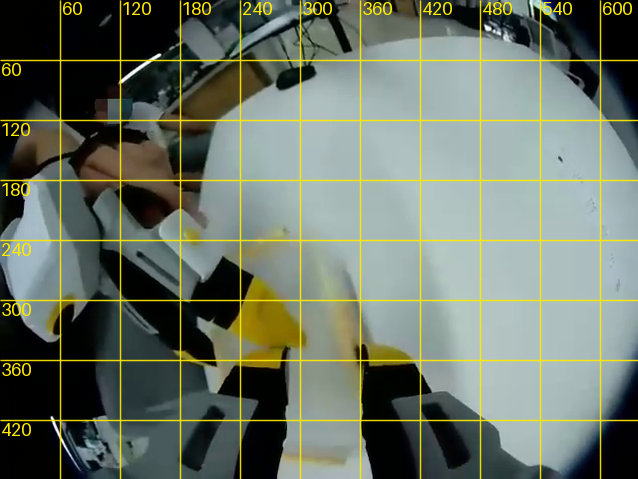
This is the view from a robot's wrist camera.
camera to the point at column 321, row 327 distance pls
approximately 197 mm
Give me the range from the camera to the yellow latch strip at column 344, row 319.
approximately 192 mm
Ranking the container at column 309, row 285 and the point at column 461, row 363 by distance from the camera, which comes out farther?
the container at column 309, row 285
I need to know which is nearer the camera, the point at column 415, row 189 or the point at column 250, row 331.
the point at column 250, row 331
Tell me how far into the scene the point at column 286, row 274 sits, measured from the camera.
approximately 230 mm
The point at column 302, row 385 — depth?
approximately 183 mm
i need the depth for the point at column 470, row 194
approximately 180 mm
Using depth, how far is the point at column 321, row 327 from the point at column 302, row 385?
approximately 68 mm
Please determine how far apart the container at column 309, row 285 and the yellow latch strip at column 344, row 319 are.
approximately 52 mm
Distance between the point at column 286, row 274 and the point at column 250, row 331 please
approximately 143 mm
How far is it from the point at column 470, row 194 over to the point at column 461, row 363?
approximately 167 mm
